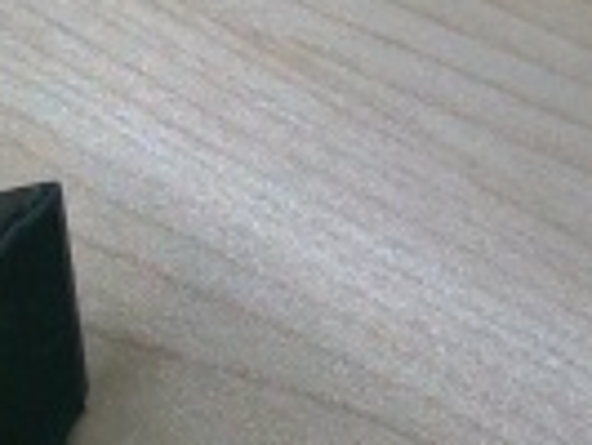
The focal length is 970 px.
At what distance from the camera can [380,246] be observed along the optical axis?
0.10 m

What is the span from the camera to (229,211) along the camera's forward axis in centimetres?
10.9

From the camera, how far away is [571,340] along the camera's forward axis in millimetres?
97

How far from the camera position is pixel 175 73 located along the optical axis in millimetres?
117

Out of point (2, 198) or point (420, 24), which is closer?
point (2, 198)

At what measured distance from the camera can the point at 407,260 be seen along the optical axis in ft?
0.34

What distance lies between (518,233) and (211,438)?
3.8 centimetres

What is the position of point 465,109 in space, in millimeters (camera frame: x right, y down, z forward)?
(20, -13, 109)

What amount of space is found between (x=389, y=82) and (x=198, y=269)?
0.100ft

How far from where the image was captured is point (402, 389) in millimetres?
98

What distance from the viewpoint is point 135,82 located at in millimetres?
118

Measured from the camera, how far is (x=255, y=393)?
0.10 meters

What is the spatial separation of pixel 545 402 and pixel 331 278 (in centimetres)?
2.6

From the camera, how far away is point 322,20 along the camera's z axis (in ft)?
0.38

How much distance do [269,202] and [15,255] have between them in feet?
0.11

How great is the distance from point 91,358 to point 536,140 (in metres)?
0.05

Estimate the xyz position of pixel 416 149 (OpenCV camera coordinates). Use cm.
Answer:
(1.4, -0.8, 10.8)

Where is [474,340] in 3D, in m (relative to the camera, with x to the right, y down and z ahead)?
(0.018, 0.012, 0.099)

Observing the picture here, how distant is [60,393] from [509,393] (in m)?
0.04
